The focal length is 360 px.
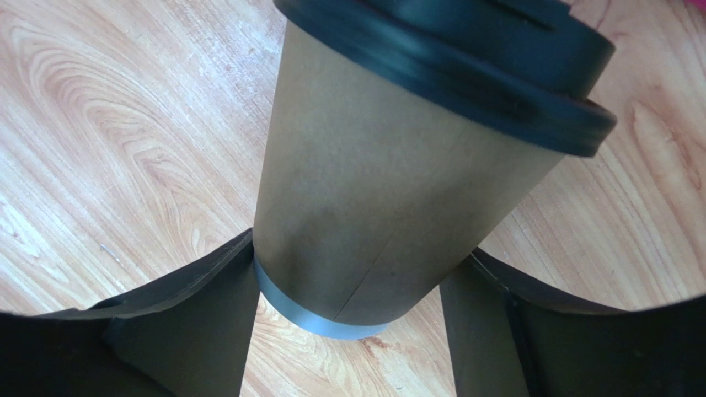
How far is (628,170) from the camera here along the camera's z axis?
145 millimetres

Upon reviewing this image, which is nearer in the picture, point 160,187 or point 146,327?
point 146,327

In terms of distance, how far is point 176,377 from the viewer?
76mm

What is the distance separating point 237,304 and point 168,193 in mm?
83

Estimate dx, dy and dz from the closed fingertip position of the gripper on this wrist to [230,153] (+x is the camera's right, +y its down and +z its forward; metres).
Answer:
(-0.052, -0.037, 0.010)

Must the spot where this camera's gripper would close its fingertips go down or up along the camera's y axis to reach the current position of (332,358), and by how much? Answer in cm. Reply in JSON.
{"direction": "down", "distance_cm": 7.2}

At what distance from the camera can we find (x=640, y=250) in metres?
0.157

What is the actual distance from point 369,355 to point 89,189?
16.7 centimetres

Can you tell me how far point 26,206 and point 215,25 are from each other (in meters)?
0.140

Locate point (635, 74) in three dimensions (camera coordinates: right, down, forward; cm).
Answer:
(10.8, -4.6, 13.3)

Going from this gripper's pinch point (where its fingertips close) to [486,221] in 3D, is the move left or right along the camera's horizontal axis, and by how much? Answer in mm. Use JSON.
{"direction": "right", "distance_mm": 33}

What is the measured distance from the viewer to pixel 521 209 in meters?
0.156

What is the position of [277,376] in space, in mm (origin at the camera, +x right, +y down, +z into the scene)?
(-41, 104, 205)

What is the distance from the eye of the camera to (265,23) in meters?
0.139

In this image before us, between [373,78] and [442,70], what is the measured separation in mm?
12

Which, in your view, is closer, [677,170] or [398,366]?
[677,170]

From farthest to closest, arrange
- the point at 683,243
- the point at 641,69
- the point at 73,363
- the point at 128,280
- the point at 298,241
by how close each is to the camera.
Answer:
the point at 128,280, the point at 683,243, the point at 641,69, the point at 298,241, the point at 73,363

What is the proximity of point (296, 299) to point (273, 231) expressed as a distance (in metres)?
0.023

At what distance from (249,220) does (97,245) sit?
0.086 meters

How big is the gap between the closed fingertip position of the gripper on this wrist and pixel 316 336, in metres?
0.074

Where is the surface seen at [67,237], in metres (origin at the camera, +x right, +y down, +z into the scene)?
(-0.148, 0.021, 0.185)

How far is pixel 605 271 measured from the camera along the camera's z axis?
0.162m

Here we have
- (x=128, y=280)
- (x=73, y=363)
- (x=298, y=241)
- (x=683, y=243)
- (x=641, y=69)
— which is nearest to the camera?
(x=73, y=363)

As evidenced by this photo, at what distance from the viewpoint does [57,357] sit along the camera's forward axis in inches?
1.95

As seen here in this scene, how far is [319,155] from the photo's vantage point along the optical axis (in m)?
0.078

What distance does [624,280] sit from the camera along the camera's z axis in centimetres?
16.3

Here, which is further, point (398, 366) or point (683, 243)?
point (398, 366)
